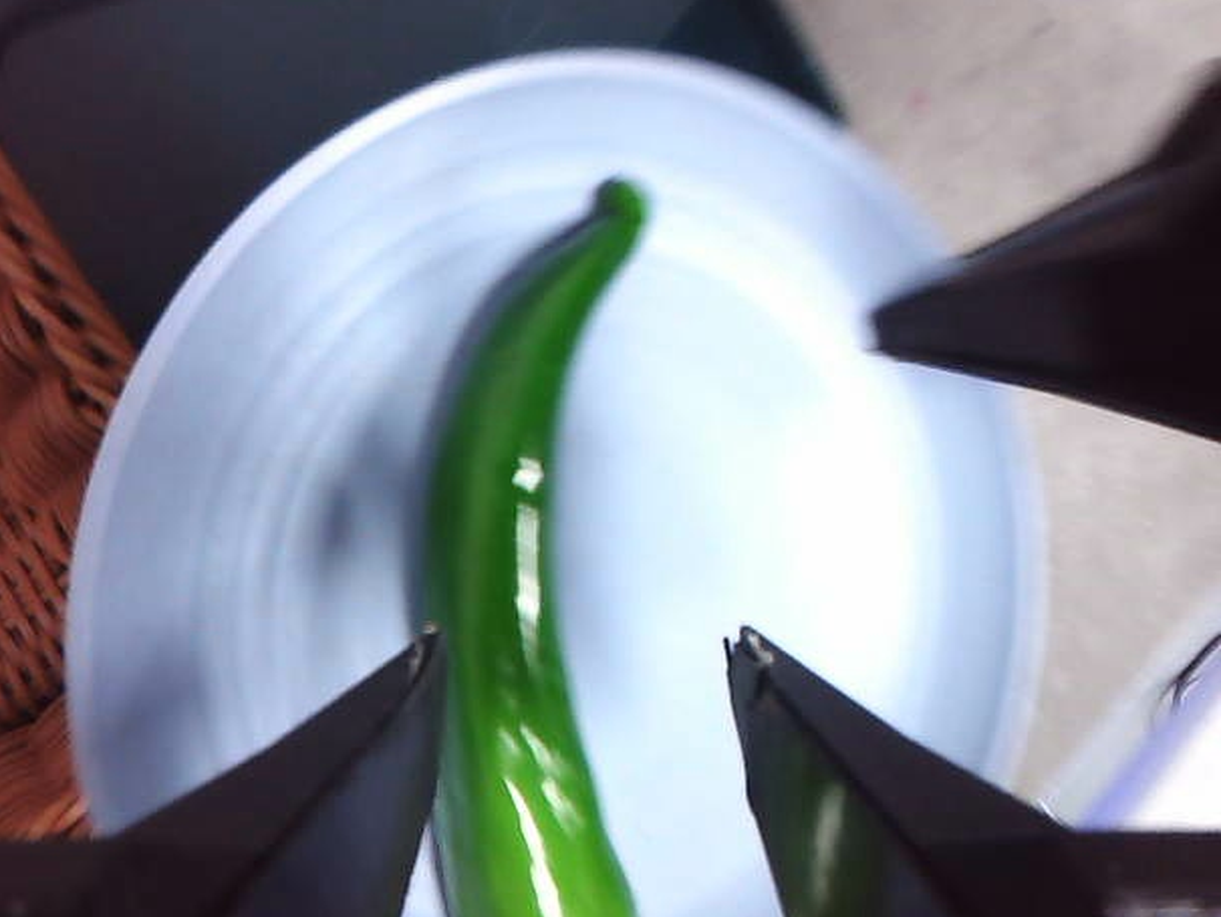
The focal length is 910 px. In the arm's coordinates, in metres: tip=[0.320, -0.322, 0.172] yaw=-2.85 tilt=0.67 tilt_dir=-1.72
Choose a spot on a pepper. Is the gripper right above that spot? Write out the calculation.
Pepper: at (516, 656)
Going straight down, the gripper lands at: (503, 671)
Gap right in the picture ≈ 0.003 m
Gap up in the picture ≈ 0.003 m
Picture right, in the arm's axes = (cos(yaw), sin(yaw)) = (cos(-2.85), sin(-2.85)) = (-0.958, -0.287)
Picture up, in the arm's axes = (-sin(yaw), cos(yaw)) = (0.287, -0.958)
Move = gap right × picture right + gap up × picture up = 0.003 × (-0.958, -0.287) + 0.003 × (0.287, -0.958) = (-0.002, -0.004) m
New position = tip + move = (0.320, -0.322) + (-0.002, -0.004) = (0.318, -0.326) m
Length of the move = √((-0.002)² + (-0.004)²) = 0.004 m
Lined up (within 0.02 m)? 0.004 < 0.02, so yes
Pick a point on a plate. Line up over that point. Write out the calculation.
Plate: at (232, 492)
Going straight down, the gripper lands at: (503, 671)
Gap right in the picture ≈ -0.054 m
Gap up in the picture ≈ 0.035 m
Picture right, in the arm's axes = (cos(yaw), sin(yaw)) = (cos(-2.85), sin(-2.85)) = (-0.958, -0.287)
Picture up, in the arm's axes = (-sin(yaw), cos(yaw)) = (0.287, -0.958)
Move = gap right × picture right + gap up × picture up = -0.054 × (-0.958, -0.287) + 0.035 × (0.287, -0.958) = (0.062, -0.018) m
New position = tip + move = (0.320, -0.322) + (0.062, -0.018) = (0.382, -0.340) m
Length of the move = √(0.062² + (-0.018)²) = 0.065 m
Lined up to begin with (within 0.02 m)? 0.065 ≥ 0.02, so no
